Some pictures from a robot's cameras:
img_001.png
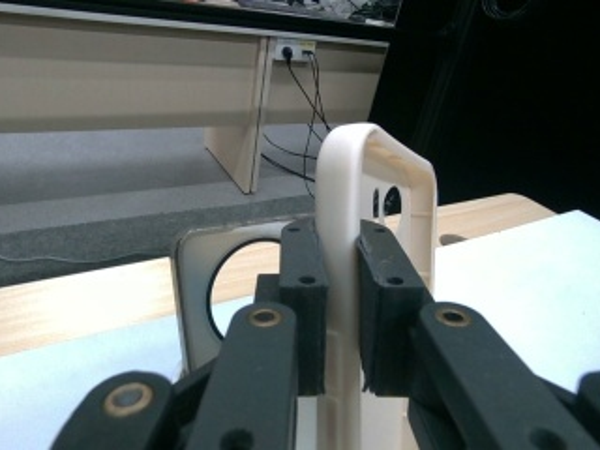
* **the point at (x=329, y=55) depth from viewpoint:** 1.57 meters.
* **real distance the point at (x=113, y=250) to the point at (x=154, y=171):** 0.60 meters.
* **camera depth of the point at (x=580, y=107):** 1.05 meters.
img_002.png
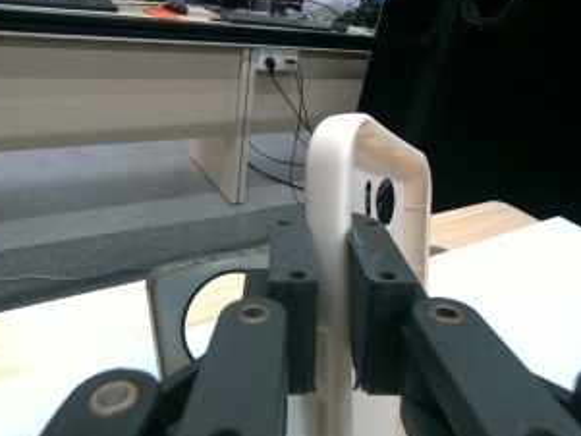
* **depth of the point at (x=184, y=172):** 2.08 meters.
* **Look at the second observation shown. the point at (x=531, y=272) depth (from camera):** 0.49 meters.
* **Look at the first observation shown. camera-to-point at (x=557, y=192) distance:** 1.13 meters.
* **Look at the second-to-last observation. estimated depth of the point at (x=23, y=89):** 1.25 meters.
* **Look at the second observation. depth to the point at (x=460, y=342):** 0.06 meters.
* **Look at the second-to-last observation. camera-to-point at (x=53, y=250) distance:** 1.35 meters.
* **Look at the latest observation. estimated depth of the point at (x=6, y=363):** 0.32 meters.
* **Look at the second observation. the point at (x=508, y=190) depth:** 1.25 meters.
